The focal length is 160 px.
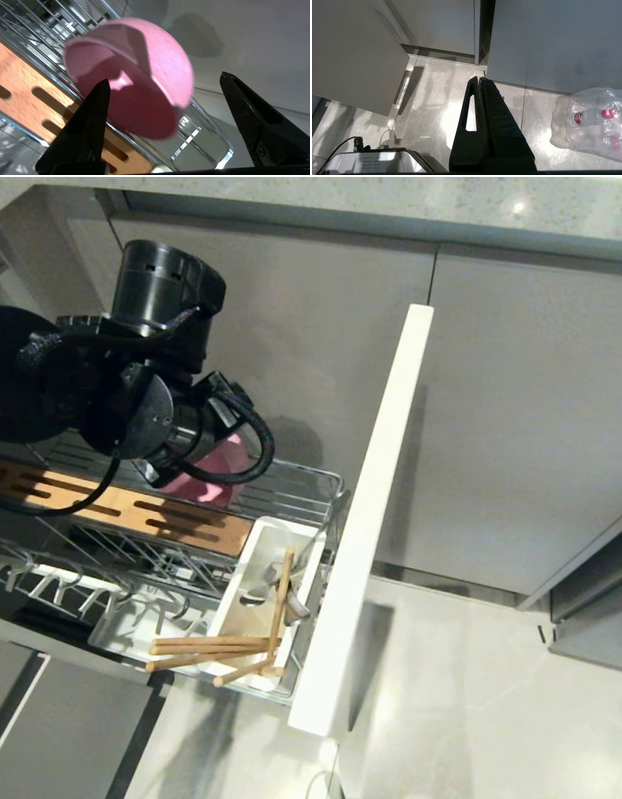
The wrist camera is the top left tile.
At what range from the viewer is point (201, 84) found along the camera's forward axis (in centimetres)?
44.8

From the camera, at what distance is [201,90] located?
47.7 cm

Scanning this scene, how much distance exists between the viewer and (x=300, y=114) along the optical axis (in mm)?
250
